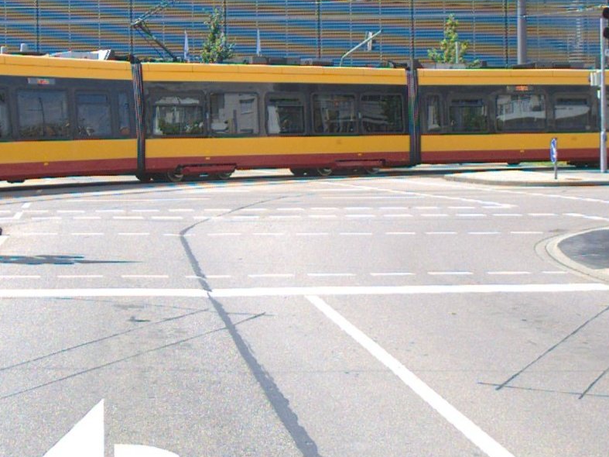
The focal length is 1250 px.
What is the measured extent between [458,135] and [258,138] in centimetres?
810

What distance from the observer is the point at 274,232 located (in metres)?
19.2

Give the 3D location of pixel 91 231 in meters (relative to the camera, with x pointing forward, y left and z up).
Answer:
(19.07, 3.26, -0.05)

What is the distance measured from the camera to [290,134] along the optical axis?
38.9m

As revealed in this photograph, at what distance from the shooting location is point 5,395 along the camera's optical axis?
7.35 metres

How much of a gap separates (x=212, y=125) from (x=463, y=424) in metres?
30.6

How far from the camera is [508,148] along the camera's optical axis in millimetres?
43548

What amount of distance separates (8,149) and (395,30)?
44.3 meters

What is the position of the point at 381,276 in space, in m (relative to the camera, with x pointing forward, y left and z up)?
(14.12, -0.84, -0.49)

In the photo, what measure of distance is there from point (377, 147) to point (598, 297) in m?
28.7

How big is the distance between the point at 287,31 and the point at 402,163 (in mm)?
30997

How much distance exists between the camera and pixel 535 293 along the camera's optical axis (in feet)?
41.5

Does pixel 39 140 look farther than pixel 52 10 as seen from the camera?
No

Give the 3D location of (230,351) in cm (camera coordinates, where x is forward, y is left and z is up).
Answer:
(909, 54, -84)

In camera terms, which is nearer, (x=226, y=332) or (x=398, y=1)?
(x=226, y=332)

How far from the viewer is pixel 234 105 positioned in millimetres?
39976

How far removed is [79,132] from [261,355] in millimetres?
24838

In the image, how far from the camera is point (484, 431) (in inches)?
270

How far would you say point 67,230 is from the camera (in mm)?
19109

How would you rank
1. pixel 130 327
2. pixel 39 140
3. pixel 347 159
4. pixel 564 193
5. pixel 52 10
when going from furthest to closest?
pixel 52 10 → pixel 347 159 → pixel 39 140 → pixel 564 193 → pixel 130 327

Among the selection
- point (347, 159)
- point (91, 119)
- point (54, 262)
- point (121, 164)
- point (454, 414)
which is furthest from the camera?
point (347, 159)

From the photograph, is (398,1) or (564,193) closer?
(564,193)

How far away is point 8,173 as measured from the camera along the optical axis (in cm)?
3057
